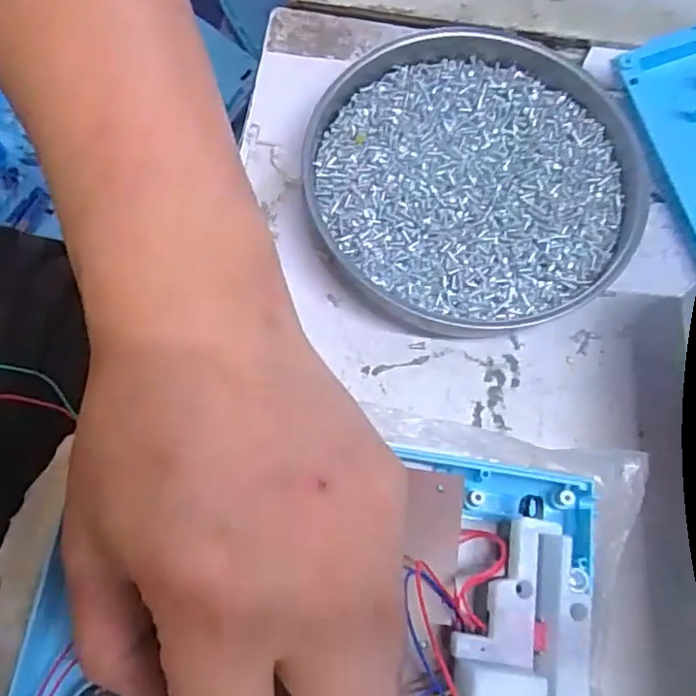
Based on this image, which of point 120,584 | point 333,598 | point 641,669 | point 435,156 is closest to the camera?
point 333,598

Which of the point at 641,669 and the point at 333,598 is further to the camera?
the point at 641,669

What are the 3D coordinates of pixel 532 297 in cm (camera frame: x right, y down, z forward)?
(7.4, -2.0, 26.0)

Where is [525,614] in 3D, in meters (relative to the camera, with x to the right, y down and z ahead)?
(0.050, 0.075, 0.184)

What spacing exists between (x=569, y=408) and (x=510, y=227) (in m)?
0.080

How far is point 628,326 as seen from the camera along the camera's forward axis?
0.884 ft

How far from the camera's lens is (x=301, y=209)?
0.916ft

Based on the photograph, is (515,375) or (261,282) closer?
(261,282)

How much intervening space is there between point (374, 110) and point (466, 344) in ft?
0.358

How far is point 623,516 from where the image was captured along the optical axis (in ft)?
0.695

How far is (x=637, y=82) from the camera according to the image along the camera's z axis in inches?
11.58

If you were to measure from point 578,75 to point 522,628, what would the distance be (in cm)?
23.1

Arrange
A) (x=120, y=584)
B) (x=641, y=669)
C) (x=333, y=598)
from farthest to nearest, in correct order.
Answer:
(x=641, y=669) > (x=120, y=584) > (x=333, y=598)

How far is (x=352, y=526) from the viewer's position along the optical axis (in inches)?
5.98

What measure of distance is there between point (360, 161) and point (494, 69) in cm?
7.8

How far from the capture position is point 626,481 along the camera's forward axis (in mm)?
215

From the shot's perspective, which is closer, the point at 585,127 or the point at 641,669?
the point at 641,669

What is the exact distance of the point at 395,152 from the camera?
0.276m

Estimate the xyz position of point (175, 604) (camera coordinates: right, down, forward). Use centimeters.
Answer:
(-3.6, 5.4, 13.6)

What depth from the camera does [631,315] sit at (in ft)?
0.890

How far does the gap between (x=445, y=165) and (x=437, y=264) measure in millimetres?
45

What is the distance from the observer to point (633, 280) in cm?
27.7
